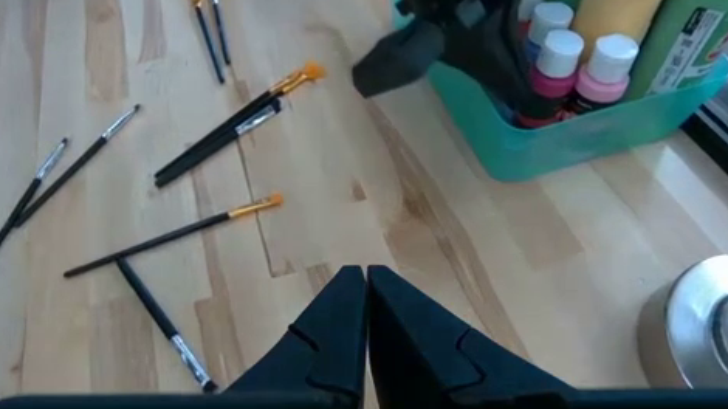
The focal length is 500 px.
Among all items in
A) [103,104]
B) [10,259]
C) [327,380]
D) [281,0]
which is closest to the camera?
[327,380]

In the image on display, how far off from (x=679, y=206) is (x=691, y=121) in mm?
83

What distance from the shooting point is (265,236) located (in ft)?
1.228

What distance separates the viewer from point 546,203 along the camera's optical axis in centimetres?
39.3

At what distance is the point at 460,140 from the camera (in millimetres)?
431

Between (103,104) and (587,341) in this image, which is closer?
(587,341)

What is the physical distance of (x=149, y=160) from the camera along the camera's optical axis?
0.419 metres

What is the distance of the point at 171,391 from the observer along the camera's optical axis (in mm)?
306

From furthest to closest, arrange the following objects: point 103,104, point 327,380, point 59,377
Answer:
point 103,104
point 59,377
point 327,380

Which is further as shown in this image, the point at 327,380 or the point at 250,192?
the point at 250,192

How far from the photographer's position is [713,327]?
29.8 cm

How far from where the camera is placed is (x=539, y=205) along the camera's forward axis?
0.392m

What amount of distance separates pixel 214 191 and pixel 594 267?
288 mm

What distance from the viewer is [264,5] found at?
54.9cm

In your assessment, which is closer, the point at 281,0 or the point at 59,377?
the point at 59,377

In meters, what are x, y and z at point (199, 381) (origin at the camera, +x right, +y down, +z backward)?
(-0.104, 0.112, -0.308)

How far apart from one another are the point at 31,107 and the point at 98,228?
0.178m

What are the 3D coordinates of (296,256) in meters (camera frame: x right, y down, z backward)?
(-0.050, 0.038, -0.363)

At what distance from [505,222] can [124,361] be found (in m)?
0.284

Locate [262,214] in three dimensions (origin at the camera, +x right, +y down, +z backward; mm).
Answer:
(-79, 8, -386)

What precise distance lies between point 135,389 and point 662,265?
36.3 centimetres

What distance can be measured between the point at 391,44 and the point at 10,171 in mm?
355

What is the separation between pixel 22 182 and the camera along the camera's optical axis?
40.5 centimetres
